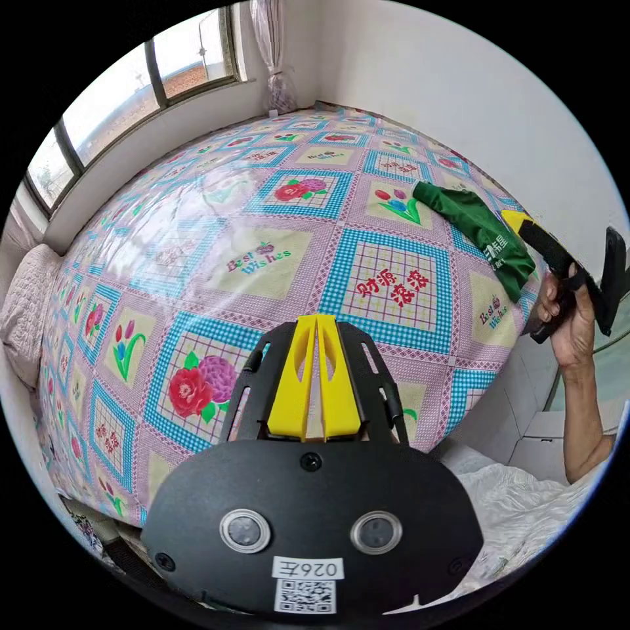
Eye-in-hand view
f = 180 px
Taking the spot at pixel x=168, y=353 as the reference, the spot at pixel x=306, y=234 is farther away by 8.6 cm.
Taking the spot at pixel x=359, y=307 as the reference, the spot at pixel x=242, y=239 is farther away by 6.0 cm.
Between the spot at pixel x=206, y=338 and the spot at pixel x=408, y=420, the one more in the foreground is the spot at pixel x=408, y=420.
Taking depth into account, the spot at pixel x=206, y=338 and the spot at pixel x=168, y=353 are 9.3 cm apart.
